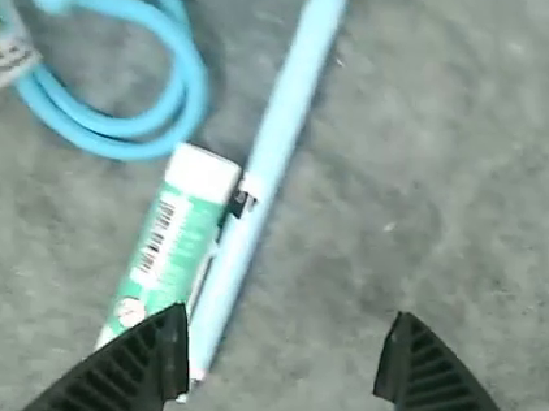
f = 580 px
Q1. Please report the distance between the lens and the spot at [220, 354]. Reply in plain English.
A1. The z-distance from the camera to the spot at [220, 354] is 19.0 centimetres.

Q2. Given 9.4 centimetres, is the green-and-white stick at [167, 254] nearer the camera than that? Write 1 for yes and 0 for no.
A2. 0

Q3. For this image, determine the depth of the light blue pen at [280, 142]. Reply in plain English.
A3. Seen from the camera, the light blue pen at [280, 142] lies at a depth of 17.5 centimetres.

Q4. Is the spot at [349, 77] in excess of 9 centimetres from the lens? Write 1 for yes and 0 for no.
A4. 1

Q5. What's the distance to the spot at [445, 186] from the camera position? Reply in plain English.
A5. The camera is separated from the spot at [445, 186] by 19.0 centimetres.

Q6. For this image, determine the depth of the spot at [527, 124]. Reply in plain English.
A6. The spot at [527, 124] appears at a camera distance of 19.0 centimetres.

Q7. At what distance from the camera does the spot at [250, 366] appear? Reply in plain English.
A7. The spot at [250, 366] lies at roughly 19.2 centimetres from the camera.

